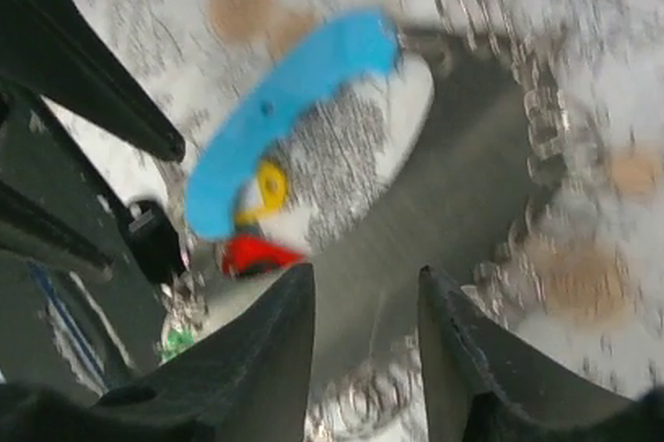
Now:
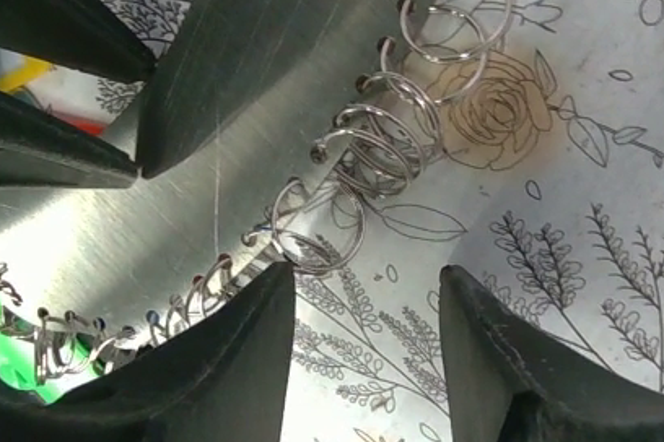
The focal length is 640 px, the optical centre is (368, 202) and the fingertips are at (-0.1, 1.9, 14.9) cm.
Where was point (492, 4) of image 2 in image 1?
[587, 212]
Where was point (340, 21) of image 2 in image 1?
[484, 210]
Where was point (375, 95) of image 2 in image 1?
[501, 261]
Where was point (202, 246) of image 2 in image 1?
[360, 348]
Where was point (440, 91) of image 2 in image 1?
[546, 266]
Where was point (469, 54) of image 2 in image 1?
[569, 243]
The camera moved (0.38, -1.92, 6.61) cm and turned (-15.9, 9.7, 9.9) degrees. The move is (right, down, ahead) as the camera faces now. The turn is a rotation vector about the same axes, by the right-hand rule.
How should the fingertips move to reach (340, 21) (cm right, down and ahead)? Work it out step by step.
Match in image 1: (484, 210)
Lens distortion: small
Corrected for the turn = (484, 210) rotated by (15.9, -9.7, -9.9) degrees = (361, 19)
Disparity in x = 361 - 340 = 21 px
Pixels from centre = 361 - 368 = -7 px
Depth = (focal length × move right - pixels from centre × move ahead) / disparity = (640 × 0.38 - (-7) × 6.61) / 21 = (243.2 - (-46.27)) / 21 = 289.47 / 21 = 13.8 cm
Right of the camera = (x - centre x) × depth / focal length = (340 - 368) × 13.8 / 640 = -0.6 cm
Down from the camera = (y - centre y) × depth / focal length = (21 - 202) × 13.8 / 640 = -3.9 cm
Offset = (right, down, depth) - fingertips = (-0.6, -3.9, 13.8) - (-0.1, 1.9, 14.9) = (-0.5, -5.8, -1.1) cm
Would closing now pinch that exact spot? no
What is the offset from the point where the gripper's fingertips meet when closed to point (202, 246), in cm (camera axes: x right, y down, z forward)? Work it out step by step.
Match in image 1: (360, 348)
Lens distortion: small
Corrected for the turn = (360, 348) rotated by (15.9, -9.7, -9.9) degrees = (262, 178)
Disparity in y = 178 - 246 = -68 px
Pixels from centre = 178 - 202 = -24 px
Depth = (focal length × move down - pixels from centre × move ahead) / disparity = (640 × (-1.92) - (-24) × 6.61) / (-68) = (-1228.8 - (-158.64)) / (-68) = -1070.16 / (-68) = 15.7 cm
Right of the camera = (x - centre x) × depth / focal length = (202 - 368) × 15.7 / 640 = -4.1 cm
Down from the camera = (y - centre y) × depth / focal length = (246 - 202) × 15.7 / 640 = 1.1 cm
Offset = (right, down, depth) - fingertips = (-4.1, 1.1, 15.7) - (-0.1, 1.9, 14.9) = (-4.0, -0.8, 0.8) cm
Would closing now pinch that exact spot? maybe
